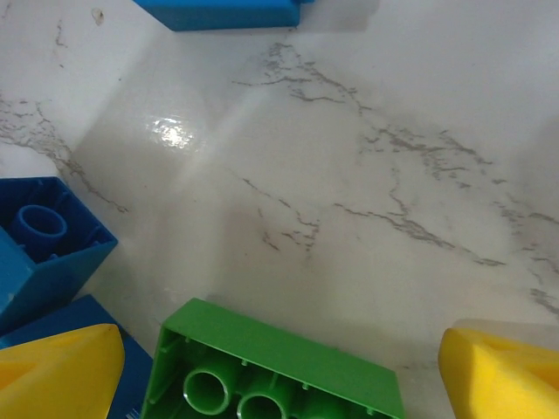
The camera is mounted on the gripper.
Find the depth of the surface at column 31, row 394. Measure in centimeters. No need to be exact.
6
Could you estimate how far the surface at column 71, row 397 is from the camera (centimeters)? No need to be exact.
7
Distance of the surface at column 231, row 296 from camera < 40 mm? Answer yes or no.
no
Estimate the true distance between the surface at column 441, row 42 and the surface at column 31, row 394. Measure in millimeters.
118
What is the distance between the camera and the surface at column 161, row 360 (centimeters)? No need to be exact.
9
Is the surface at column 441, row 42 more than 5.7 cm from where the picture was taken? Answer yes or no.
yes
